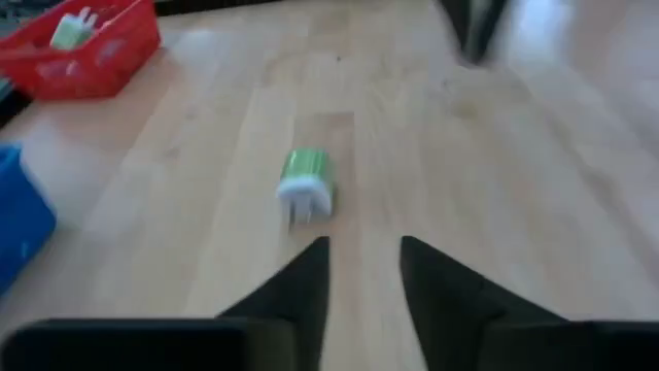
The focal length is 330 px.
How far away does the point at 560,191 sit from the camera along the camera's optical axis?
0.194 metres

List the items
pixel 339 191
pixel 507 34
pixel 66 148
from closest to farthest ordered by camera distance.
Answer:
pixel 339 191 < pixel 66 148 < pixel 507 34

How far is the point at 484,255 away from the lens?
0.571ft

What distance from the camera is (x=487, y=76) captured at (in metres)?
0.281

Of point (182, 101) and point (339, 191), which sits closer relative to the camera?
point (339, 191)

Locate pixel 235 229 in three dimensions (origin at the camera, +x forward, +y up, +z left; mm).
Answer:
(206, -25, 60)

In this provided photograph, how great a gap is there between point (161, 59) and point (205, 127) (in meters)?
0.170

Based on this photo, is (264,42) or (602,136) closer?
(602,136)

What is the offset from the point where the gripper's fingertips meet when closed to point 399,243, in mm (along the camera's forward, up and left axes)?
(75, -11, -27)

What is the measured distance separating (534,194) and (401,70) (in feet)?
0.547

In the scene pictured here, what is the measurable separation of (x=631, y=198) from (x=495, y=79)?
13.7 cm

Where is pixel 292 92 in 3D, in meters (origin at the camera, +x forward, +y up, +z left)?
(0.304, 0.089, 0.036)

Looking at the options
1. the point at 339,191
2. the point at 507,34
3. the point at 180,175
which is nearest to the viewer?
the point at 339,191

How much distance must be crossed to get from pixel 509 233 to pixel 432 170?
6.0cm

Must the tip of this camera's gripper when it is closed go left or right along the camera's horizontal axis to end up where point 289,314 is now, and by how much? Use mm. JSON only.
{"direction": "left", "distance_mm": 18}

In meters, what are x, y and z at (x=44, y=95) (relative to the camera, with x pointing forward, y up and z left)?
(0.340, 0.097, 0.296)

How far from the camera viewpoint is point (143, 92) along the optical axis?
0.340 m

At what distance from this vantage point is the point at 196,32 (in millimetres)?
431

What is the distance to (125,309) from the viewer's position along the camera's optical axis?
17.9cm

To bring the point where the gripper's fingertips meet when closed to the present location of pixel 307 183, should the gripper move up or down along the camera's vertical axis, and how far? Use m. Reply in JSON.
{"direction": "up", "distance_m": 0.022}

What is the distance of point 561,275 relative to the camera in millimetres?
161

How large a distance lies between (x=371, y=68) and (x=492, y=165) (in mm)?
156

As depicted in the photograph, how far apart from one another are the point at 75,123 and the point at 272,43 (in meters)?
0.215

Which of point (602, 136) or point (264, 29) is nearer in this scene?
point (602, 136)

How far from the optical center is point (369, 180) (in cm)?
22.0

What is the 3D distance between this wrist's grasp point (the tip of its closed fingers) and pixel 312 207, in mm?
96

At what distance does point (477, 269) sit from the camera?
16.9 centimetres
